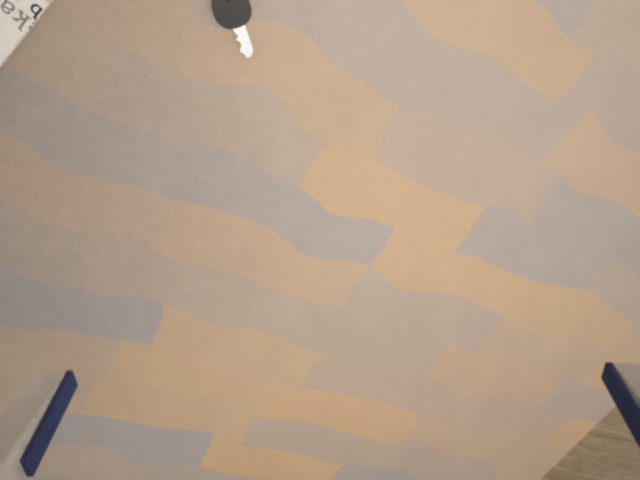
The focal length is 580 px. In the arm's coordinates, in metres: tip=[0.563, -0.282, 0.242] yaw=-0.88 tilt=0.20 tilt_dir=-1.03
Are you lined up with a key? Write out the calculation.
Key: pixel (235, 20)
Spot straight below the gripper: (237, 31)
Error right in the picture ≈ -0.001 m
Error up in the picture ≈ 0.006 m
Picture right, in the arm's axes = (cos(yaw), sin(yaw)) = (cos(-0.88), sin(-0.88)) = (0.637, -0.771)
Picture up, in the arm's axes = (-sin(yaw), cos(yaw)) = (0.771, 0.637)
Move = error right × picture right + error up × picture up = -0.001 × (0.637, -0.771) + 0.006 × (0.771, 0.637) = (0.004, 0.005) m
Goal = tip + move = (0.563, -0.282) + (0.004, 0.005) = (0.567, -0.277) m
Distance to move = √(0.004² + 0.005²) = 0.006 m
Lined up (within 0.02 m)? 0.006 < 0.02, so yes
